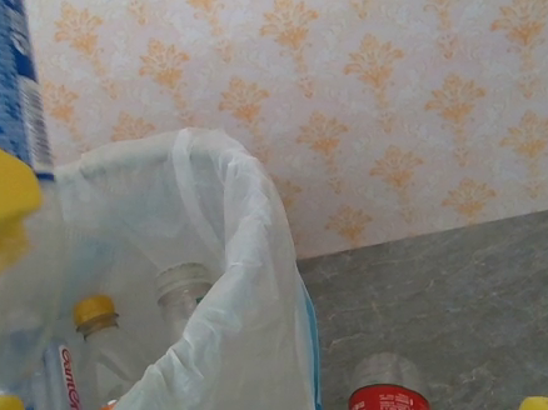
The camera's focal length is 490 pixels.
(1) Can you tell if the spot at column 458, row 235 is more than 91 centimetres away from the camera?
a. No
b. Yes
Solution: a
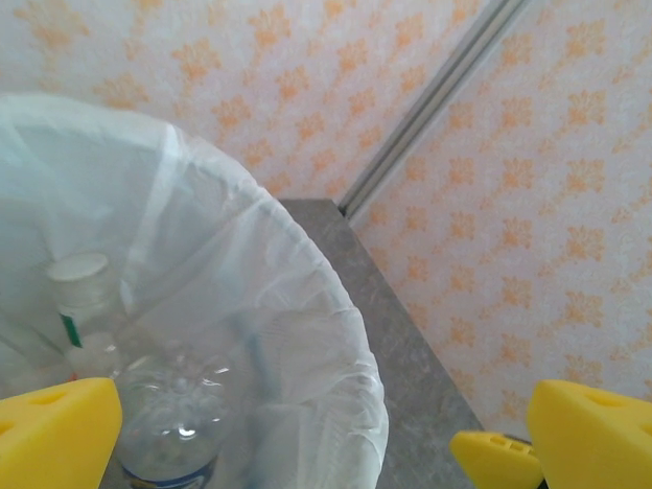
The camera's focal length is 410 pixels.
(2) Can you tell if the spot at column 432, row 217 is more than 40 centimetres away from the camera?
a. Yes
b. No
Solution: a
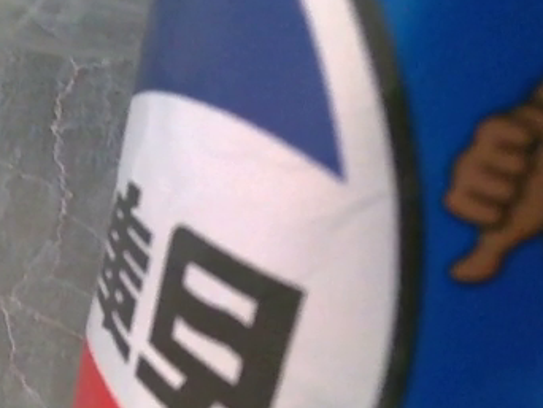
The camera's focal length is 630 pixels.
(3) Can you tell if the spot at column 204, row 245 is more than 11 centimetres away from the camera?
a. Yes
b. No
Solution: b
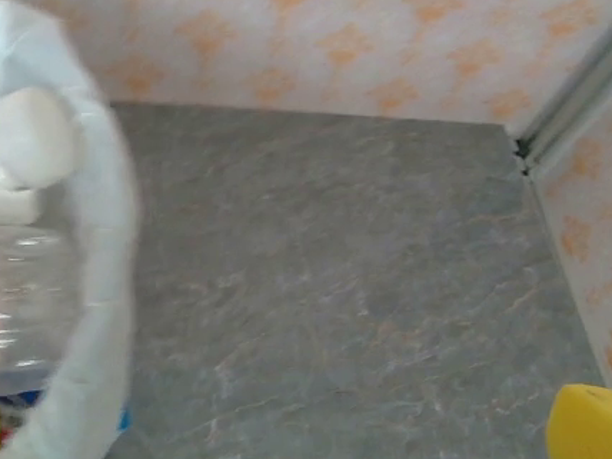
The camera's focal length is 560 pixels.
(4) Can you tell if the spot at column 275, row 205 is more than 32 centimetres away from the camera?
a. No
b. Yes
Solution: b
